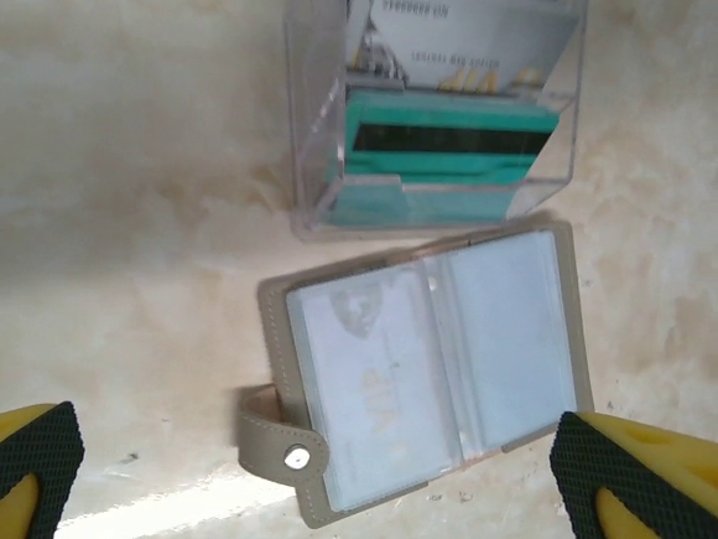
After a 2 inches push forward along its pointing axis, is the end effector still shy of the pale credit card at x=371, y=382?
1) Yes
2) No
1
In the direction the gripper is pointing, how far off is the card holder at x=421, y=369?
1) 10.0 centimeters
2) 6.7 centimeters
1
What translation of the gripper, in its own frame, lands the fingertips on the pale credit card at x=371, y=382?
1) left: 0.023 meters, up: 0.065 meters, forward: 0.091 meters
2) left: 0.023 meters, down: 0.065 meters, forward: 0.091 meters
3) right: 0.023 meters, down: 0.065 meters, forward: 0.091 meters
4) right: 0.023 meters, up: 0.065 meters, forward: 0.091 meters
3
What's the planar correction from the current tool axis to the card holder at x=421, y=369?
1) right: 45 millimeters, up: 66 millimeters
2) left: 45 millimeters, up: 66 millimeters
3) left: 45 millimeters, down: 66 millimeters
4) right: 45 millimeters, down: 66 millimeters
4
